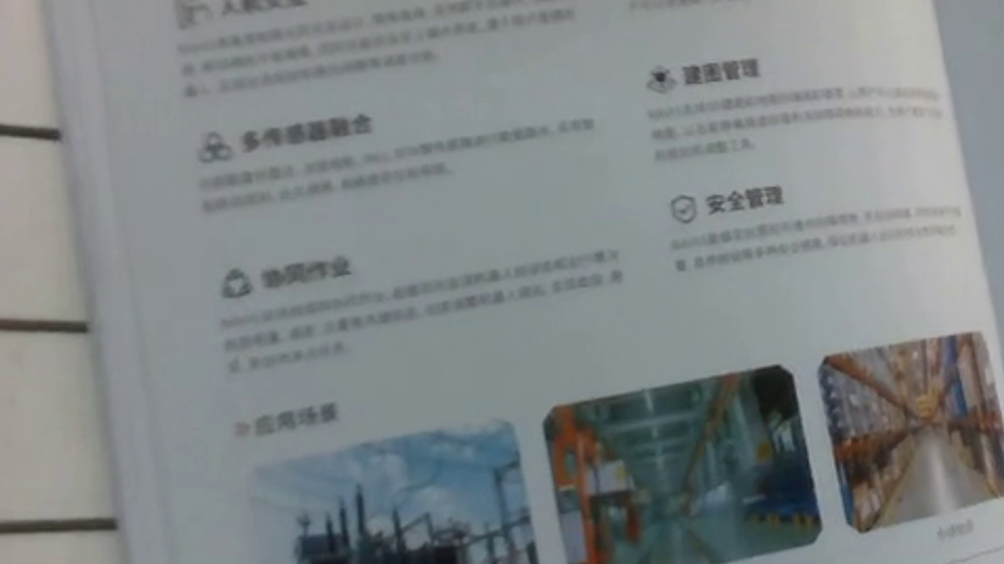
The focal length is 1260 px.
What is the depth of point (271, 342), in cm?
30.3
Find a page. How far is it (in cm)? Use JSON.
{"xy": [554, 372], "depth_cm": 30.6}
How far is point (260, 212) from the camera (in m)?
0.31
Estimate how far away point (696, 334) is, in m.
0.31
